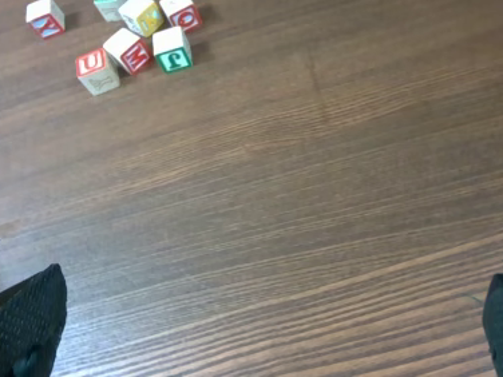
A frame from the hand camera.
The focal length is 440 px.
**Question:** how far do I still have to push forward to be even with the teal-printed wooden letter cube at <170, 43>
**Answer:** 352 millimeters.

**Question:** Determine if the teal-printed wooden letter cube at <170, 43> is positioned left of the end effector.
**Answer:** Yes.

